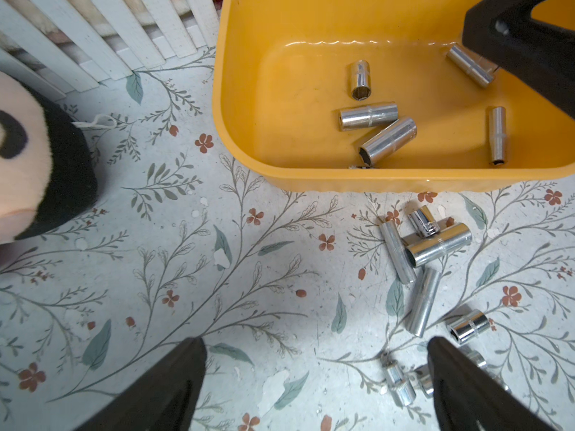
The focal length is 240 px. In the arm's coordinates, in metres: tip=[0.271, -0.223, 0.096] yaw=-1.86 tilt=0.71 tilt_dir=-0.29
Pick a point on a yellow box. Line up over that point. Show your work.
Yellow box: at (288, 45)
Going straight down, the gripper lands at: (323, 313)
Error right in the image ≈ -0.031 m
Error up in the image ≈ 0.224 m
Image right, in the arm's axes = (cos(yaw), sin(yaw)) = (cos(-1.86), sin(-1.86)) = (-0.285, -0.958)
Image up, in the arm's axes = (-sin(yaw), cos(yaw)) = (0.958, -0.285)
Move = error right * image right + error up * image up = -0.031 * (-0.285, -0.958) + 0.224 * (0.958, -0.285) = (0.223, -0.034) m
New position = tip + move = (0.271, -0.223) + (0.223, -0.034) = (0.494, -0.257) m
Length of the move = sqrt(0.223^2 + (-0.034)^2) = 0.226 m
Lined up already (within 0.02 m)? 0.226 >= 0.02, so no
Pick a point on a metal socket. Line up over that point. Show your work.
Metal socket: at (399, 133)
Going straight down, the gripper lands at: (323, 313)
Error right in the image ≈ 0.063 m
Error up in the image ≈ 0.132 m
Image right, in the arm's axes = (cos(yaw), sin(yaw)) = (cos(-1.86), sin(-1.86)) = (-0.285, -0.958)
Image up, in the arm's axes = (-sin(yaw), cos(yaw)) = (0.958, -0.285)
Move = error right * image right + error up * image up = 0.063 * (-0.285, -0.958) + 0.132 * (0.958, -0.285) = (0.109, -0.098) m
New position = tip + move = (0.271, -0.223) + (0.109, -0.098) = (0.380, -0.321) m
Length of the move = sqrt(0.109^2 + (-0.098)^2) = 0.147 m
Lined up already (within 0.02 m)? 0.147 >= 0.02, so no
